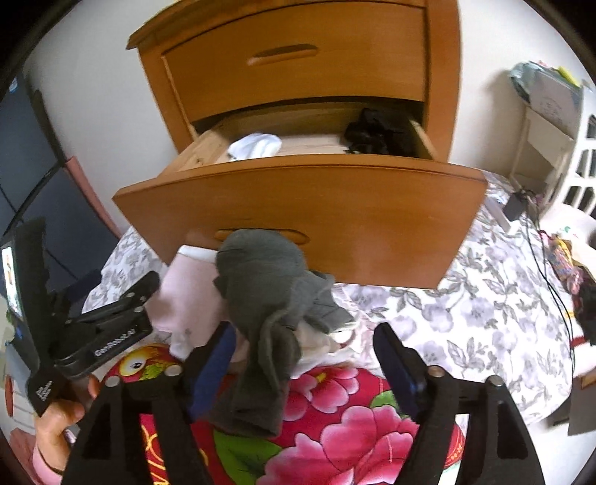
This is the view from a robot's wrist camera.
Which is farther out, the red flowered blanket located at (354, 429) or the wooden drawer located at (298, 202)? Reply in plain English.
Answer: That would be the wooden drawer.
Quick one: depth of the white garment located at (255, 146)? Reply in plain English.
Answer: Approximately 340 mm.
How far is the spot at (263, 76) from where the picture was taken? Reply in plain English.
Answer: The camera is 238 mm from the spot at (263, 76).
How far is the spot at (263, 76) located from the white garment located at (255, 146)? Reply in plain English.
Answer: Around 123 mm.
Is the spot at (285, 160) more than 92 mm from where the picture was taken? Yes or no?
Answer: yes
Does the spot at (192, 217) appear closer to the camera than the spot at (445, 195) in this picture? Yes or no?
Answer: no
